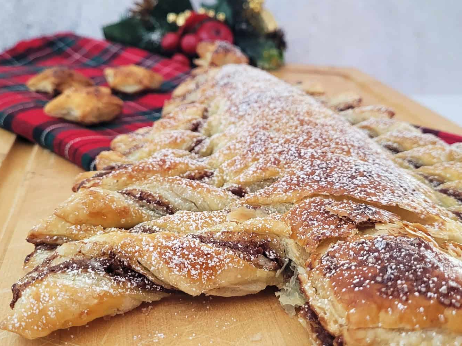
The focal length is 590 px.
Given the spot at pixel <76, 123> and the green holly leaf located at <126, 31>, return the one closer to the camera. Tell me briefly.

The spot at pixel <76, 123> is closer to the camera.

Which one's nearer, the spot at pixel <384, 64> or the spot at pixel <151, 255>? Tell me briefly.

That would be the spot at pixel <151, 255>.

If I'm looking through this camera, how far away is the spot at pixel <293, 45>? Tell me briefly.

Maybe 0.755 meters.

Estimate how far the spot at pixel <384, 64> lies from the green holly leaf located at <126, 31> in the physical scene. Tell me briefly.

I'd say 0.330 meters.

